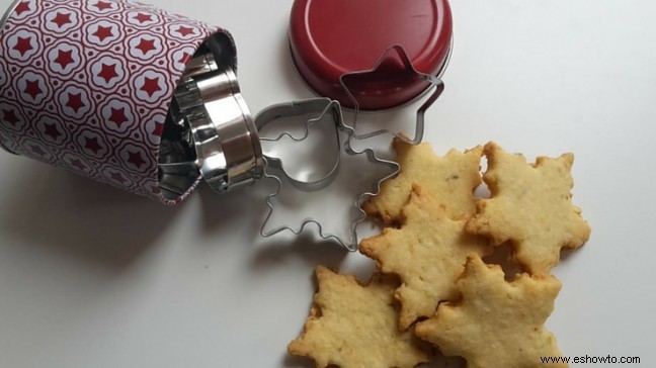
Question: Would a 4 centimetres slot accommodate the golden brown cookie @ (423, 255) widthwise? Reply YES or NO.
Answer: NO

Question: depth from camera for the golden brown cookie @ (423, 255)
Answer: 49.1 centimetres

